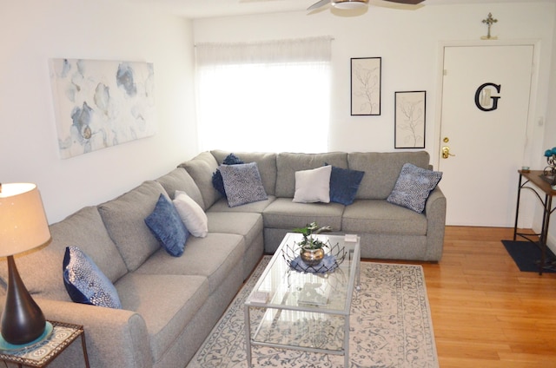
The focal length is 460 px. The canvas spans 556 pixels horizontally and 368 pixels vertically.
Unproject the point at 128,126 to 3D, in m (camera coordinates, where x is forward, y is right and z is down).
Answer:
(4.05, -1.31, -0.51)

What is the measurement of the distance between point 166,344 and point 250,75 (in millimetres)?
3615

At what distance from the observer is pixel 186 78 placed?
5.39m

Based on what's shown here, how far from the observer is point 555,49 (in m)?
4.75

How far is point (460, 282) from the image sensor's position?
4.00m

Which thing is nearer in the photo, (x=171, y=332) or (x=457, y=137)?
(x=171, y=332)

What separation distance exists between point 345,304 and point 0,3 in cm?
272

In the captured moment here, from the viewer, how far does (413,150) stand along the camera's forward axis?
17.4 ft

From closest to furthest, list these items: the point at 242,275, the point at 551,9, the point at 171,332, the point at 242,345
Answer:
the point at 171,332 → the point at 242,345 → the point at 242,275 → the point at 551,9

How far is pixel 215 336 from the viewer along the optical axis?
128 inches

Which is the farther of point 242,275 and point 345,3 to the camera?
point 242,275

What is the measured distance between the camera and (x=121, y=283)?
309 cm

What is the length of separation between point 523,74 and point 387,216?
2.26 m

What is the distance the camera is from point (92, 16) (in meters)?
3.56

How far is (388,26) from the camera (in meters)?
5.08

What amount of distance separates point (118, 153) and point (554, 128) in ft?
13.9

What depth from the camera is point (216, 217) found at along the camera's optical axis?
4402mm

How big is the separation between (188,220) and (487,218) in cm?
350

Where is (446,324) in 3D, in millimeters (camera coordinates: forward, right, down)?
(3359, 1220, 1018)

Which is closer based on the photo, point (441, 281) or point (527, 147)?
point (441, 281)

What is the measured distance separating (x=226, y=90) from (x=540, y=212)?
3798mm

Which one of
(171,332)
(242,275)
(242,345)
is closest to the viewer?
(171,332)

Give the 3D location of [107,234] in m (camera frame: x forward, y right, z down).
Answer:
(3.17, -1.17, 0.35)
